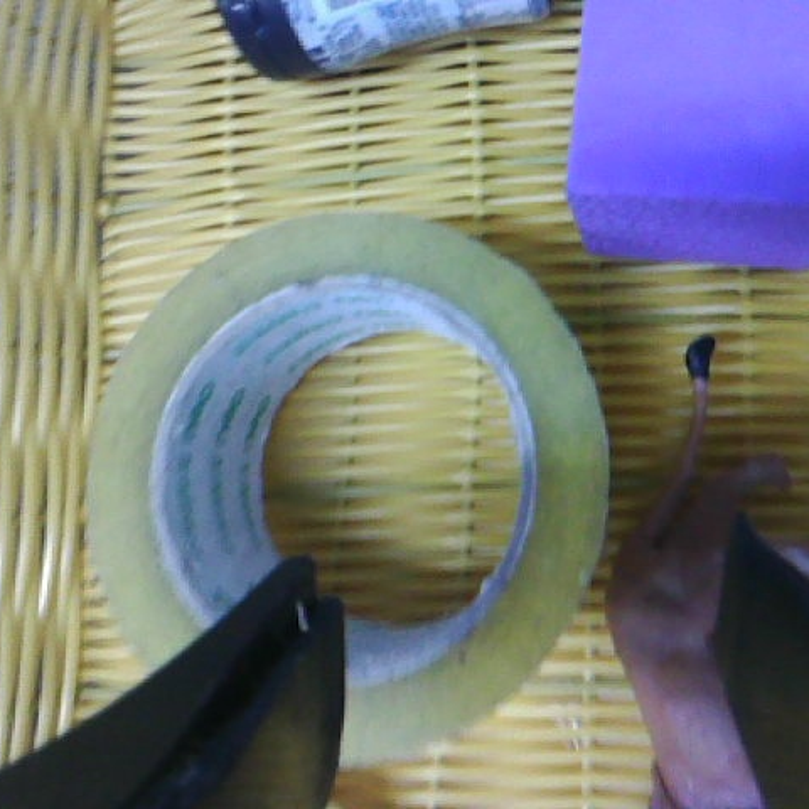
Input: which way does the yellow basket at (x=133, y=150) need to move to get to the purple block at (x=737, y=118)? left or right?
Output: Right
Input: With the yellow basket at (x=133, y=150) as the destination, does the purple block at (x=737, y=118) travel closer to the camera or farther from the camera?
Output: Farther
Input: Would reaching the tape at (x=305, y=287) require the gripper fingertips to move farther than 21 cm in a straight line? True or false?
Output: False
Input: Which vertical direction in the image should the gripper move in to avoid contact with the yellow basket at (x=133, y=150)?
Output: Down
